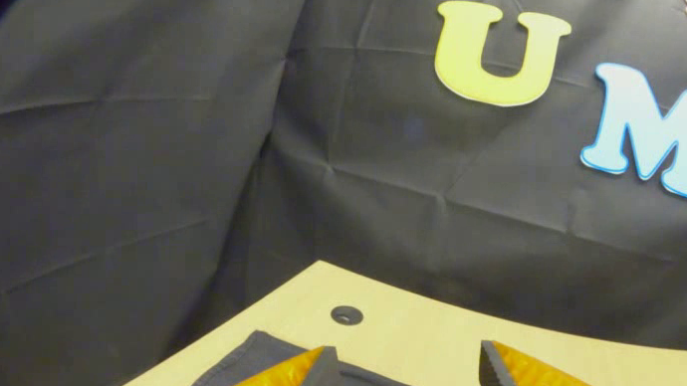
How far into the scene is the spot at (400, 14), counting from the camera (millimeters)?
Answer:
Around 861 millimeters.
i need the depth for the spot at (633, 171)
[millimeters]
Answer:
Around 529 millimeters.
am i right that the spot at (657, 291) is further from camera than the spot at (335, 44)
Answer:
No.
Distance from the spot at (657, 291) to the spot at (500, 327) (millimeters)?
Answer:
Around 478 millimeters.
